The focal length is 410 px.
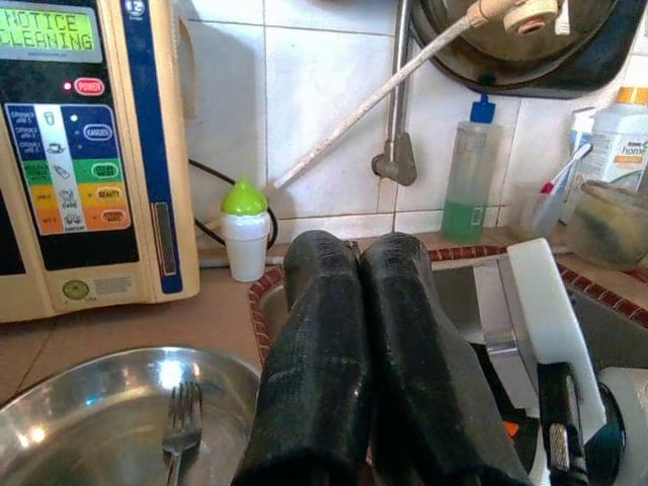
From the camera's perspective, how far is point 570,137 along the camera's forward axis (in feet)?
2.051

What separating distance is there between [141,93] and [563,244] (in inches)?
22.34

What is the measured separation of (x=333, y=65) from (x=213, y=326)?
34.6cm

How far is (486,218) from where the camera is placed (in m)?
0.663

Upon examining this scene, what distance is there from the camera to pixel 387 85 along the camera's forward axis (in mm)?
467

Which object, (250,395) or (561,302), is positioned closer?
(561,302)

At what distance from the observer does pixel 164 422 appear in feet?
0.891

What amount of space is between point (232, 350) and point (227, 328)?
1.28 inches

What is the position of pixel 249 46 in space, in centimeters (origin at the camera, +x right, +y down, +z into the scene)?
(-8.9, -22.8, 46.7)

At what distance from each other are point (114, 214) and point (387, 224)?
1.252 ft

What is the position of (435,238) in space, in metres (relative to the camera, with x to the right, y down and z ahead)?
(0.164, -0.007, 0.612)

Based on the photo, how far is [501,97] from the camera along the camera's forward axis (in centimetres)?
59.8

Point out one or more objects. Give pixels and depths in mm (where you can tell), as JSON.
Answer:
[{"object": "cream water machine", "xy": [81, 153]}, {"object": "green cap", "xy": [244, 199], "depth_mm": 425}, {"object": "fork", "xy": [182, 424], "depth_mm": 268}]

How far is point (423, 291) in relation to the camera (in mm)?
73

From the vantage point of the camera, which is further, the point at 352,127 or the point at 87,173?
the point at 352,127

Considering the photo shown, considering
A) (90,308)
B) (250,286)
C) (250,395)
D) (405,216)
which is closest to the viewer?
(250,395)

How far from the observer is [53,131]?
0.295 meters

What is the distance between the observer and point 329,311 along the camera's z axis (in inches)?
2.61
